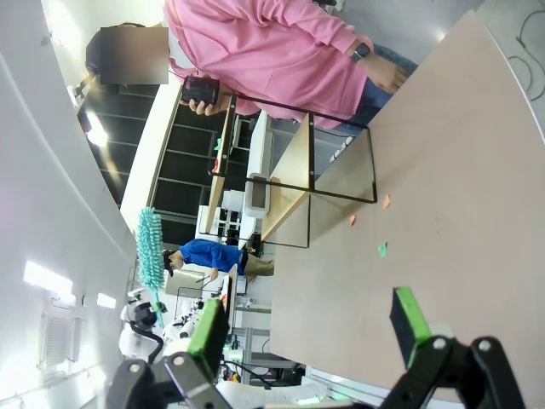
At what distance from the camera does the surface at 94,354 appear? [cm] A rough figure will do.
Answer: 325
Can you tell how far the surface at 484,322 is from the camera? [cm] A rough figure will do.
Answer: 30
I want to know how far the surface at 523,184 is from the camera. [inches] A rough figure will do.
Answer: 11
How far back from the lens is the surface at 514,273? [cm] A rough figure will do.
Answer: 27
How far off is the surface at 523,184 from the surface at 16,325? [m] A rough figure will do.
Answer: 2.75
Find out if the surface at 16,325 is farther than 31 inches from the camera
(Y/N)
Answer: Y.
